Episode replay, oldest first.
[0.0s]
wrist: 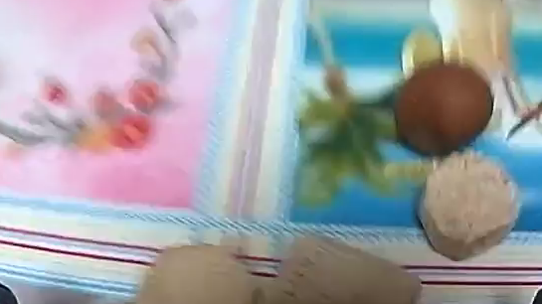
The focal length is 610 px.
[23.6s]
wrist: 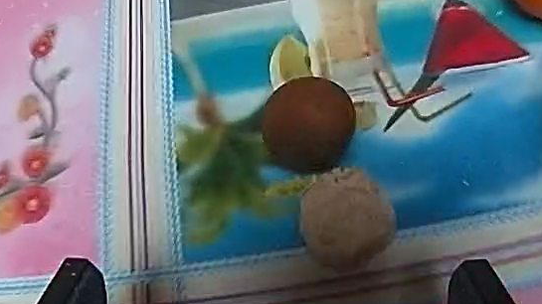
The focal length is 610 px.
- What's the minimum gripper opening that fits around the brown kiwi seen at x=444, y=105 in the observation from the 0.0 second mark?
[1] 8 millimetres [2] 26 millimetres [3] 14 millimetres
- 2
